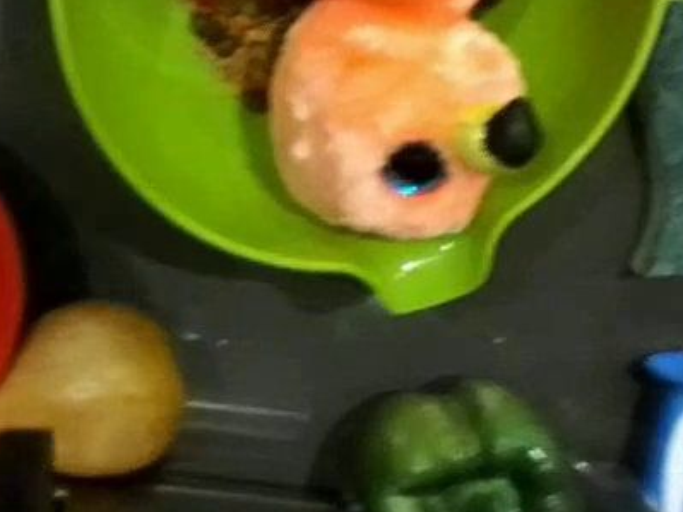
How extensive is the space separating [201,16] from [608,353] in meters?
0.231

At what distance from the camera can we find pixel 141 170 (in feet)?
1.321

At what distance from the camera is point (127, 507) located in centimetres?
47.3

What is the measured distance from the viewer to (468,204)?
1.341 feet

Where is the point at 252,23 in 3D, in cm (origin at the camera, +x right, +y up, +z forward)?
(-3.3, 8.3, 45.4)

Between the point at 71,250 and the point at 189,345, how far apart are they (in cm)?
6.4

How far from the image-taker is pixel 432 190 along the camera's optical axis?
403 mm

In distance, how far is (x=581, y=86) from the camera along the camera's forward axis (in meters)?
0.428

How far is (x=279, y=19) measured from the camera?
1.488 ft

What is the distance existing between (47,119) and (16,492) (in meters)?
0.352

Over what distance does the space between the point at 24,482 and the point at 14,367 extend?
12.88 inches

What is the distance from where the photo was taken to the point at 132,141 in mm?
411

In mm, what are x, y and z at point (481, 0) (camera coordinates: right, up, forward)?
(47, 89, 460)

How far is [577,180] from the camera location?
0.525 m

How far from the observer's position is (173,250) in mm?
498

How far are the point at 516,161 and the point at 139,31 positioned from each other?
14.3 cm

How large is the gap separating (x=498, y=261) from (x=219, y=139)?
0.139 metres

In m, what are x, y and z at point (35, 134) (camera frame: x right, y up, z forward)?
(-0.117, 0.046, 0.471)
